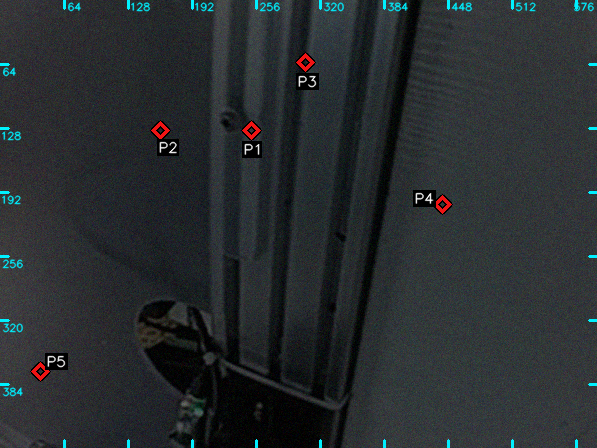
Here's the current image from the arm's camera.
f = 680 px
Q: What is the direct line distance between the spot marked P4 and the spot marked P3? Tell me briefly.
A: Approximately 93mm.
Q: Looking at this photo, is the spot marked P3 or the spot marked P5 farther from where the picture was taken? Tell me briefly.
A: It would be the spot marked P5.
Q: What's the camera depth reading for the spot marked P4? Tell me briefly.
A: Approximately 319mm.
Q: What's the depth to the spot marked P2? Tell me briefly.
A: About 360mm.
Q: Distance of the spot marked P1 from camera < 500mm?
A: yes
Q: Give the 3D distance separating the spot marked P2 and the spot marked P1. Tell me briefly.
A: Roughly 60mm in a straight line.
